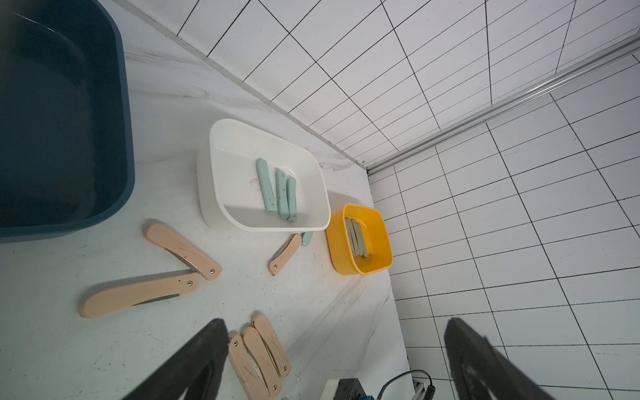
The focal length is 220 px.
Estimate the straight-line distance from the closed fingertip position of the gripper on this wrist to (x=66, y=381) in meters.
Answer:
0.253

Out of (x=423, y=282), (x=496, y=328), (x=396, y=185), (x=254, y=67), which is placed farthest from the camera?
(x=396, y=185)

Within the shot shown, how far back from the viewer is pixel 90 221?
7.07 inches

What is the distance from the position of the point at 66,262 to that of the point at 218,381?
22.8cm

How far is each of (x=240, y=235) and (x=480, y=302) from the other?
2.323 feet

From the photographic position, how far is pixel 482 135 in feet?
2.491

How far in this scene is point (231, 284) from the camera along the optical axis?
321 millimetres

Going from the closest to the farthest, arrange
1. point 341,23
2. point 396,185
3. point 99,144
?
point 99,144 → point 341,23 → point 396,185

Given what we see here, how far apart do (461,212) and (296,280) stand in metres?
0.606

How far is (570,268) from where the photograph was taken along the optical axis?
57.3 centimetres

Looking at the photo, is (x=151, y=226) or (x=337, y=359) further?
(x=337, y=359)

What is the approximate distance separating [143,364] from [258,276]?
15.8 cm

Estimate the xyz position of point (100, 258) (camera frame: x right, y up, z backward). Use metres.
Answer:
(-0.229, -0.053, -0.223)

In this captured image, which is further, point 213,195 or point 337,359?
point 337,359

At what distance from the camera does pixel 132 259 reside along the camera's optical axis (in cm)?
24.2

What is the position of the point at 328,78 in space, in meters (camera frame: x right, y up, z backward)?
(-0.006, 0.274, -0.538)

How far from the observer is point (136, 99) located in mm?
294

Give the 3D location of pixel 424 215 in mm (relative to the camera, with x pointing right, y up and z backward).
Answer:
(342, -51, -823)

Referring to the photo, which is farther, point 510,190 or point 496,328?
point 510,190

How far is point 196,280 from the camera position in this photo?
278 millimetres

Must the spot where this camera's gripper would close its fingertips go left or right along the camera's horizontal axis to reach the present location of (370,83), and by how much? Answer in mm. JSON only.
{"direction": "right", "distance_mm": 99}

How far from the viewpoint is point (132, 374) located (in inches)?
8.50

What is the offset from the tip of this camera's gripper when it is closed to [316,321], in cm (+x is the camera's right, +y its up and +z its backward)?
(-2.8, -16.7, -33.7)

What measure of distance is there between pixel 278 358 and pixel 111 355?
196 mm

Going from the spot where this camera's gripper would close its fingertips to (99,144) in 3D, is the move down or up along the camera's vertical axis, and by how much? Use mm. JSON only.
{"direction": "up", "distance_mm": 107}

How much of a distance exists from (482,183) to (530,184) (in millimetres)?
119

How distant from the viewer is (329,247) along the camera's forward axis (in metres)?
0.527
